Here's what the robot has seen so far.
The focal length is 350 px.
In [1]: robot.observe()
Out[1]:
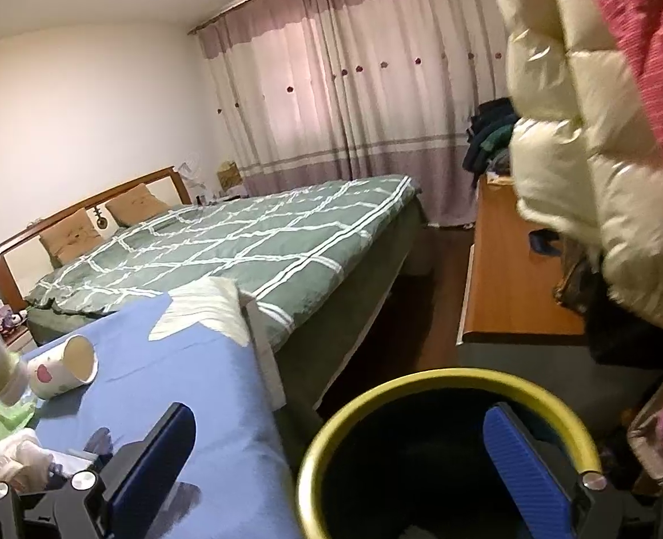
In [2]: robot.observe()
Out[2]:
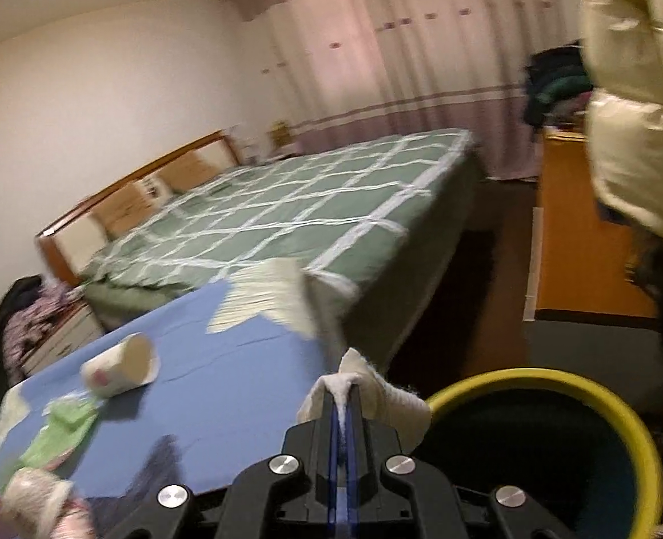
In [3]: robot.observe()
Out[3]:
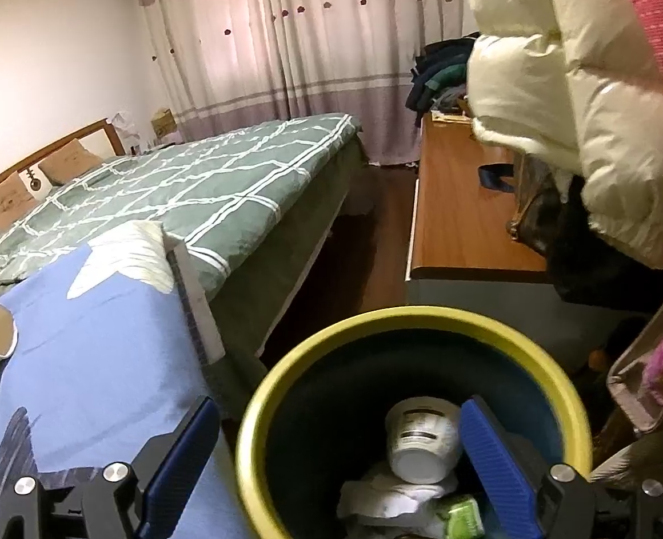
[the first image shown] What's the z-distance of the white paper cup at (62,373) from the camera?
0.30 m
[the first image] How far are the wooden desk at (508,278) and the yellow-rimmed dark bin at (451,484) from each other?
0.53 m
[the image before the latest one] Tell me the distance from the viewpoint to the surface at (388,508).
0.06 m
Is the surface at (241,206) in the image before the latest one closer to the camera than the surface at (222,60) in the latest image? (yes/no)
yes
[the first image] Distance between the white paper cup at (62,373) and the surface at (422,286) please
2.05 m
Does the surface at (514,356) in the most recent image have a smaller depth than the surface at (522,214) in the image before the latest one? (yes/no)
yes
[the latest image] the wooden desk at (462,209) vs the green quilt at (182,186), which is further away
the green quilt
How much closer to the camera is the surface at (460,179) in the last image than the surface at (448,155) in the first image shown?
1.76 m
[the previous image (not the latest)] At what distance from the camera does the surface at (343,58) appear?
2.78 m
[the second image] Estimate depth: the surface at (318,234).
1.09 m
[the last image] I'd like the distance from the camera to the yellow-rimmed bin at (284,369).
0.26 m
